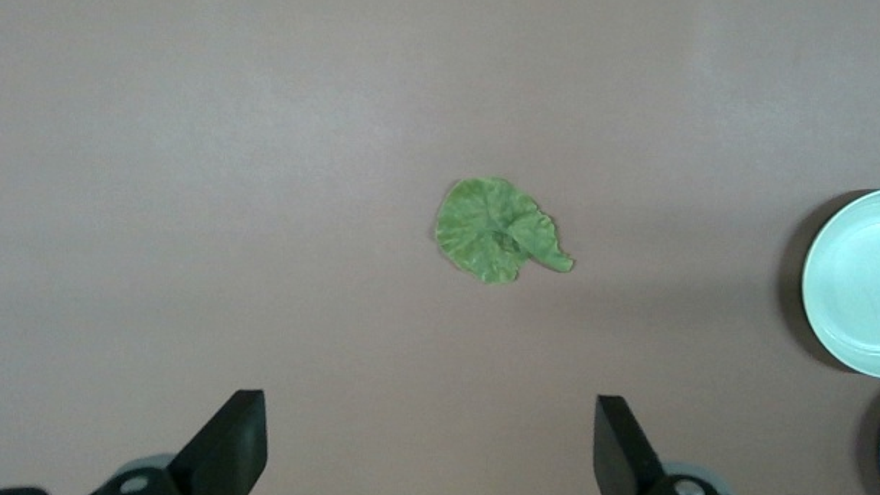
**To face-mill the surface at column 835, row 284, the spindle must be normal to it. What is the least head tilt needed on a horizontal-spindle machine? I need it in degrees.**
88°

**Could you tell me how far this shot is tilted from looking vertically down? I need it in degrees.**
9°

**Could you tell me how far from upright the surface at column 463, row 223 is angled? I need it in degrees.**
89°

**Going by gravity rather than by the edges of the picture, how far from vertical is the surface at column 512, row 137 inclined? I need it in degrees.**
90°

